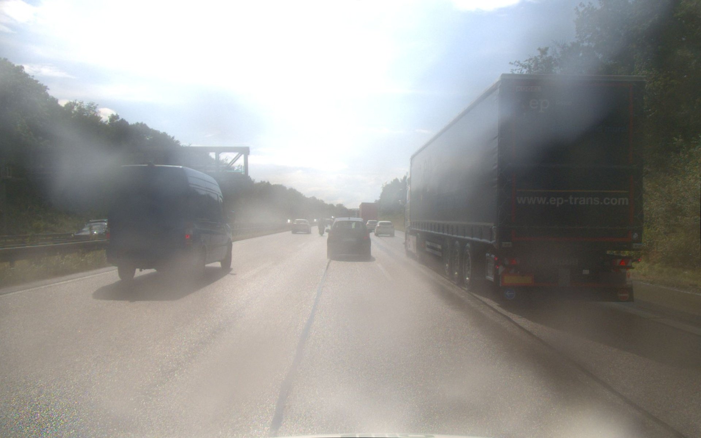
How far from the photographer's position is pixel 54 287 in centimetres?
1301

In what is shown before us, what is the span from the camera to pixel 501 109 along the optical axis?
1018 centimetres

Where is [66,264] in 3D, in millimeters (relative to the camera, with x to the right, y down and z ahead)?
(-7707, 1243, 15665)

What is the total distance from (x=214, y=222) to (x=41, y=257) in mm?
4425

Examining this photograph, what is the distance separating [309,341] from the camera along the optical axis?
764cm

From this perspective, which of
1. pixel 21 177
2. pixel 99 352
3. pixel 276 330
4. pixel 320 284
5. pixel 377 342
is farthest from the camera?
pixel 21 177

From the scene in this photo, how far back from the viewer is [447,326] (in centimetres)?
872

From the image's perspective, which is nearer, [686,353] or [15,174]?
[686,353]

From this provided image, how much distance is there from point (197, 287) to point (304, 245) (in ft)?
76.2

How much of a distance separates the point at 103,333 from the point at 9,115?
56.2 metres

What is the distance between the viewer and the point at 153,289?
12.7m

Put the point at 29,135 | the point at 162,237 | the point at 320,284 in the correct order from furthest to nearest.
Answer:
1. the point at 29,135
2. the point at 320,284
3. the point at 162,237

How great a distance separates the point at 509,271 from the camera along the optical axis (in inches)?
402

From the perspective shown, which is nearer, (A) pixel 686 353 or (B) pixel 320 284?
(A) pixel 686 353

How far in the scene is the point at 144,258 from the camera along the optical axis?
1249 centimetres

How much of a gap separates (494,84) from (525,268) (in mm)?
3263

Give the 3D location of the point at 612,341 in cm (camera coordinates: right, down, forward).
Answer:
(342, 160, 787)

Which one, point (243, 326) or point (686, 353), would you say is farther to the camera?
point (243, 326)

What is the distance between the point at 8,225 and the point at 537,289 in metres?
58.7

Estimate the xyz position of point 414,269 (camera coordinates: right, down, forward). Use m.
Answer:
(1.82, 1.63, 18.50)

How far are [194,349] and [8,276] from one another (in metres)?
8.27

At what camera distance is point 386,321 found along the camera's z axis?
30.1 ft

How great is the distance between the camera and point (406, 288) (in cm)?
1369
